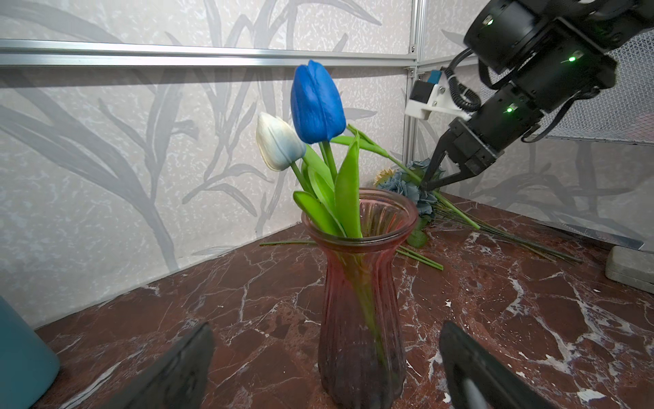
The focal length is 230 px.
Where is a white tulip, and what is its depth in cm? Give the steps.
Pixel: (277, 145)
Endpoints: (257, 117), (292, 162)
Size in pixels = sqrt((292 - 257)^2 + (162 - 117)^2) = 57 px
Physical size ≈ 4.2 cm
Distance from the camera = focal length * physical size / size in pixels = 230 * 4.2 / 57 = 16.9 cm
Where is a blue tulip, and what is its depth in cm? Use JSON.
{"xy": [316, 103], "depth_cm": 12.0}
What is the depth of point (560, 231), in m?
0.522
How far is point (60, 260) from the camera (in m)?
0.416
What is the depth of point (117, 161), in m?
0.427
